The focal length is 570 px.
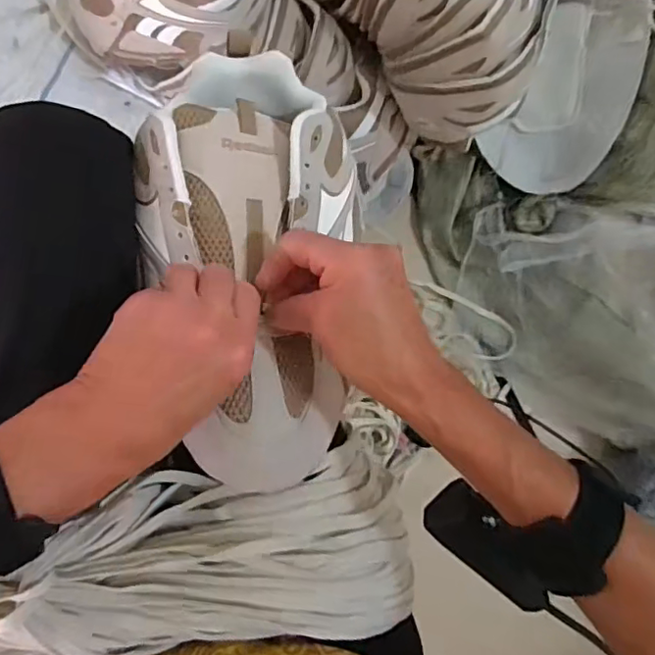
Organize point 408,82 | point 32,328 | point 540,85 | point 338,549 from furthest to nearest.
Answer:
point 540,85 > point 408,82 > point 338,549 > point 32,328

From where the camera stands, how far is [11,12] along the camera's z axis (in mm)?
576

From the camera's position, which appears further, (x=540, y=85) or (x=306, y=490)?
(x=540, y=85)

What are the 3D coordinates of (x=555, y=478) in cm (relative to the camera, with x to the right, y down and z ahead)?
(10.3, 6.7, 28.8)

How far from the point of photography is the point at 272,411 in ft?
1.060

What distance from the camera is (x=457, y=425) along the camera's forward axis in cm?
28.7

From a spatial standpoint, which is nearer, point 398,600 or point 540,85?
point 398,600

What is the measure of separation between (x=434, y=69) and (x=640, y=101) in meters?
0.282

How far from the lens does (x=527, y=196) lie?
28.66 inches

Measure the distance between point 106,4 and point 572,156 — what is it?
0.571m

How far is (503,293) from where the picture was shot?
2.443ft

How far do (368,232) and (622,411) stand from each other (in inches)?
14.79

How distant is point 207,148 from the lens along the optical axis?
0.312 metres

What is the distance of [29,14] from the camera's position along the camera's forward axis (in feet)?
1.928

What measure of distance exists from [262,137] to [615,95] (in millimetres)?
536

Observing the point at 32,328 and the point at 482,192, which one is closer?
the point at 32,328

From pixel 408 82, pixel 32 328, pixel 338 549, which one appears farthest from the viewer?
pixel 408 82

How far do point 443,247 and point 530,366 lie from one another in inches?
7.33

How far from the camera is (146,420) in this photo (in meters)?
0.243

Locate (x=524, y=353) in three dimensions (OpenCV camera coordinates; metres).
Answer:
(0.242, 0.026, 0.765)

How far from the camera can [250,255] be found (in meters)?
0.324

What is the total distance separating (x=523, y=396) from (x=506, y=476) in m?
0.545

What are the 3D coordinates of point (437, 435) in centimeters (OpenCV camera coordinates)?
(5.0, 4.9, 28.7)
